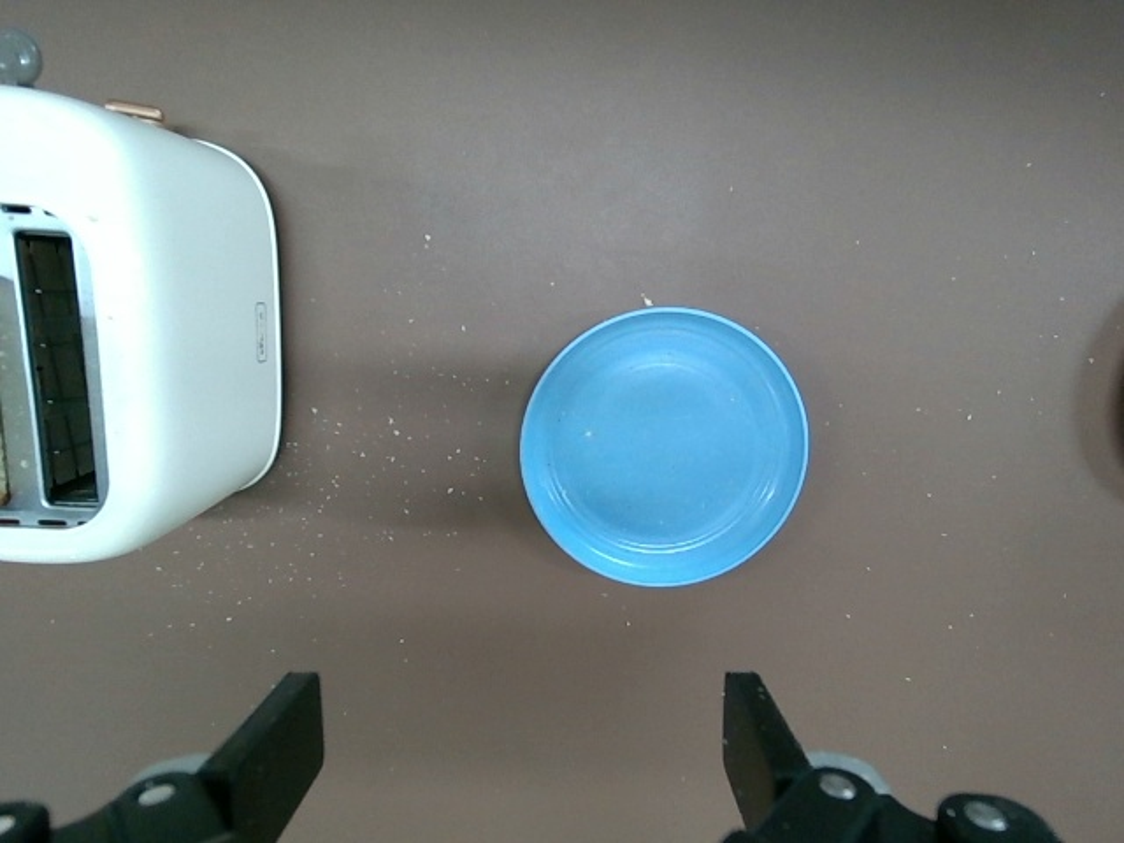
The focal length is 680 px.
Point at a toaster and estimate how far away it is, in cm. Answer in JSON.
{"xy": [132, 325], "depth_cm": 30.8}
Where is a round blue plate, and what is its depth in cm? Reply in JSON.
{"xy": [664, 445], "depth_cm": 48.6}
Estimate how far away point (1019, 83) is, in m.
0.45
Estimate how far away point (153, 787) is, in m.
0.10
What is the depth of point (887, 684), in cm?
54.2
